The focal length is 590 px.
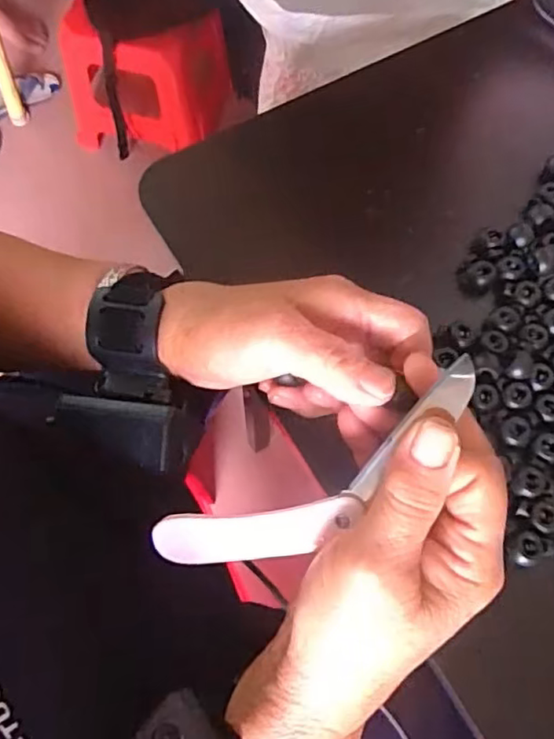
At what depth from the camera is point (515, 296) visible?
35.6cm

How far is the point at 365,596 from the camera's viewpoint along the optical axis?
210 mm

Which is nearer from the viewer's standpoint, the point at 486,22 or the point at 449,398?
the point at 449,398

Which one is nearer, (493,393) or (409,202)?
(493,393)

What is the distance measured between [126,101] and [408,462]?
4.015ft

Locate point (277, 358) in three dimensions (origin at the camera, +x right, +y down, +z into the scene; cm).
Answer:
(0.0, -0.4, 24.1)

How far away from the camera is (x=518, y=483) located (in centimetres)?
31.5

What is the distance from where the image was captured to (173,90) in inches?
47.20

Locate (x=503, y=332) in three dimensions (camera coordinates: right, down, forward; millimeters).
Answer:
(132, -21, 345)

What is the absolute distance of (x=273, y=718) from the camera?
9.14 inches

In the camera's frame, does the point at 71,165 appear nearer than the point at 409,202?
No

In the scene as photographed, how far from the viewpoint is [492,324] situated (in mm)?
348

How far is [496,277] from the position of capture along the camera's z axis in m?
0.362

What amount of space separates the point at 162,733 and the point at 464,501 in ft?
0.458

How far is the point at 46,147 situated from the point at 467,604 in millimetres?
1476

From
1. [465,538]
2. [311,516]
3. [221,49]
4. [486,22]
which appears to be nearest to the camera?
[465,538]

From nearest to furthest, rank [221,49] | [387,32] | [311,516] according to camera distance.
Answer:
[311,516] → [387,32] → [221,49]

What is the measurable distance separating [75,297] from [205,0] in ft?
3.492

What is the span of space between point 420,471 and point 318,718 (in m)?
0.102

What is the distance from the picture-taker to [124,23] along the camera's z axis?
1130mm

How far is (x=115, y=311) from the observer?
27.3 centimetres

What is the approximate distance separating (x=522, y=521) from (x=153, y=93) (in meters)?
1.166

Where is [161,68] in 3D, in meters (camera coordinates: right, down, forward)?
(-0.227, -0.590, 1.155)
